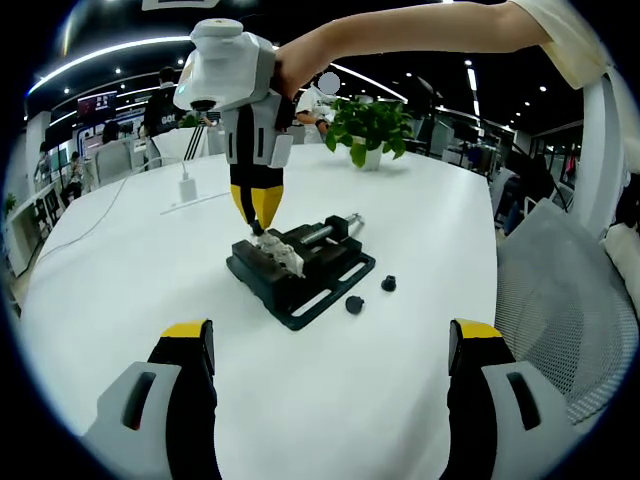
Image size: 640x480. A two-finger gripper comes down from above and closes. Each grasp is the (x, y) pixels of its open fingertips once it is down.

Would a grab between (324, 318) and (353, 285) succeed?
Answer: No

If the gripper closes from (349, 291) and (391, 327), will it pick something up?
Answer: No

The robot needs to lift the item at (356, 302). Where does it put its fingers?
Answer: [[353, 321], [354, 294]]

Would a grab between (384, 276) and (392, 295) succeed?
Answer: Yes

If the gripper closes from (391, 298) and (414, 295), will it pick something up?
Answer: No

